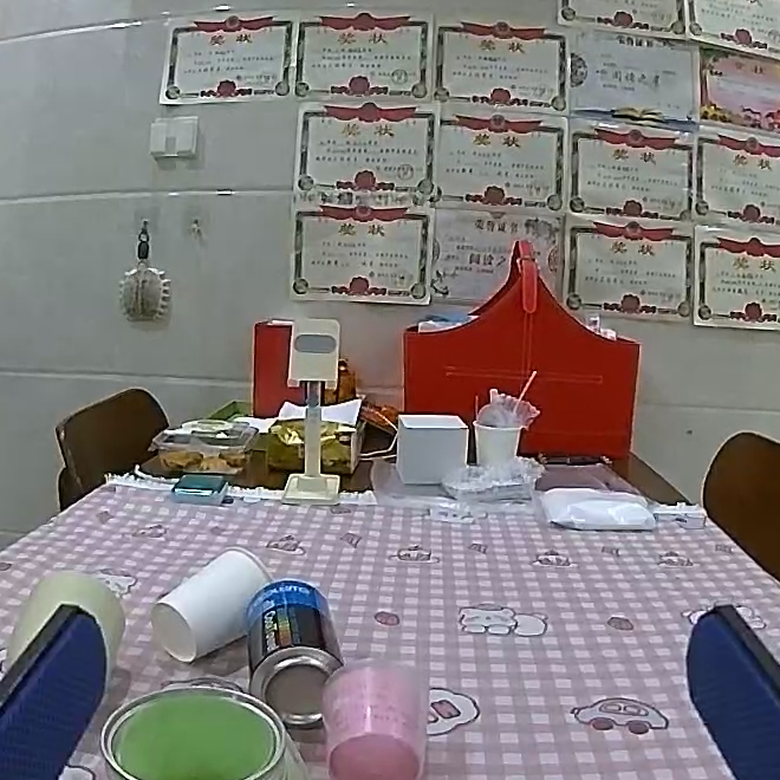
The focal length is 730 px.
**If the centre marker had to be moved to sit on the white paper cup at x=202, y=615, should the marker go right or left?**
Left

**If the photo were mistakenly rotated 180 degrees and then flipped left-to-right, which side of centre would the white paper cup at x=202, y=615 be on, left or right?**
Left

